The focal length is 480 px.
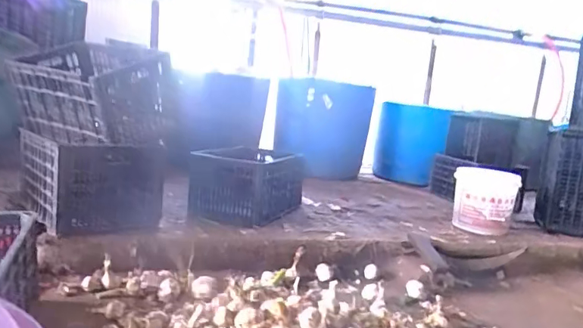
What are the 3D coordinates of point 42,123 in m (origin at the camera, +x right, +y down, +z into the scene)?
(-0.825, -0.134, 1.581)

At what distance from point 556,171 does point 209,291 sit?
154.6 centimetres

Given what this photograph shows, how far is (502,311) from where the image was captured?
1377 millimetres

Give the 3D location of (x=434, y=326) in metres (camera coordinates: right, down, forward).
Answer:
(0.351, 0.401, 1.172)

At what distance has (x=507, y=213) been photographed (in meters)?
1.798

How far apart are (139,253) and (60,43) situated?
3.706 ft

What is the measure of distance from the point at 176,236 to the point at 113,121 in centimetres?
38.9

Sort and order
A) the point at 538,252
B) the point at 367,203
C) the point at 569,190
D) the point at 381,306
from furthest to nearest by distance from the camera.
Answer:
the point at 367,203, the point at 569,190, the point at 538,252, the point at 381,306

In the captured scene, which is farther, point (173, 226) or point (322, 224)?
point (322, 224)

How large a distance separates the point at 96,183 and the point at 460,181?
53.77 inches

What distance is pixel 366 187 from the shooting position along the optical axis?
2.602m

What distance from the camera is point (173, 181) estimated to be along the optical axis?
1826 millimetres

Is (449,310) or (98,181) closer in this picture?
(449,310)

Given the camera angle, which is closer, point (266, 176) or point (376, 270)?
point (376, 270)

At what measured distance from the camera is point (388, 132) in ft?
9.129

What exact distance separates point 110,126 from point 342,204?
1031 mm

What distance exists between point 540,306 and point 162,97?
1.419m

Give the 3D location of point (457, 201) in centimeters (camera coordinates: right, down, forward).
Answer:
(65.6, 14.8, 188.3)

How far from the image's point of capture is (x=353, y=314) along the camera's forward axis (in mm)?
986

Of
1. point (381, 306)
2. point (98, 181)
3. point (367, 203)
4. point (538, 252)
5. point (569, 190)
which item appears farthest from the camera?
point (367, 203)

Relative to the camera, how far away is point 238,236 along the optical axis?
1488 mm

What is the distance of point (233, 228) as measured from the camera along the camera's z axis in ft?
5.045

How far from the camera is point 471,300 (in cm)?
138.2
